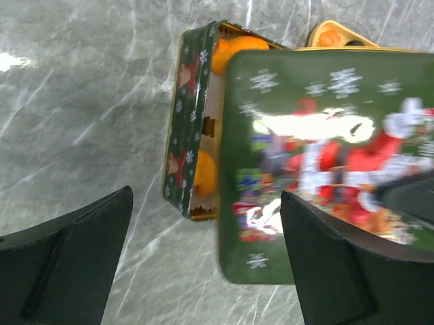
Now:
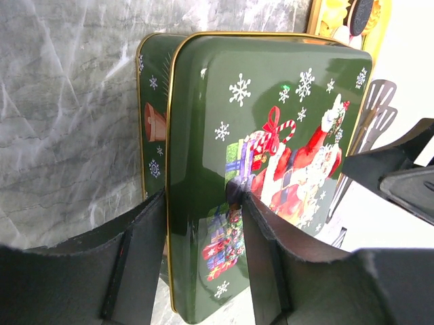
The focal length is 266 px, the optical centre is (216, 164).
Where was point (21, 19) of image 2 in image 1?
[164, 33]
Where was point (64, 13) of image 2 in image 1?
[181, 33]
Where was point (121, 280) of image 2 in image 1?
on the gripper
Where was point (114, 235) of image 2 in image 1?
on the gripper
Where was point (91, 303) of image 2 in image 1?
on the gripper
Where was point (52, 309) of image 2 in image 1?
on the gripper
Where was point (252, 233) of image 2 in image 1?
on the gripper
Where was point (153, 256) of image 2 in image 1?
on the gripper
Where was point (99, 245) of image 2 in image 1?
on the gripper
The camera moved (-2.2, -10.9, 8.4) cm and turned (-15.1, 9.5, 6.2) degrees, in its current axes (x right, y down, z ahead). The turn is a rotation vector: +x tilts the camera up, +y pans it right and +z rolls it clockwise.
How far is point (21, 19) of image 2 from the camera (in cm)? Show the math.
In image 1: (164, 33)
Lens distortion: small
Corrected for the turn = (164, 33) rotated by (15.1, -9.5, -6.2) degrees = (78, -71)
Parallax in y = -71 − 19 = -90 px
Pixels from centre = -71 − 164 = -235 px
Depth = (focal length × move down − pixels from centre × move ahead) / parallax = (266 × (-10.9) − (-235) × 8.4) / (-90) = (-2899.4 − (-1974)) / (-90) = -925.4 / (-90) = 10.3 cm
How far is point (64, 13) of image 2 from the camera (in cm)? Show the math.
In image 1: (181, 33)
Lens distortion: small
Corrected for the turn = (181, 33) rotated by (15.1, -9.5, -6.2) degrees = (100, -70)
Parallax in y = -70 − 13 = -83 px
Pixels from centre = -70 − 164 = -234 px
Depth = (focal length × move down − pixels from centre × move ahead) / parallax = (266 × (-10.9) − (-234) × 8.4) / (-83) = (-2899.4 − (-1965.6)) / (-83) = -933.8 / (-83) = 11.3 cm
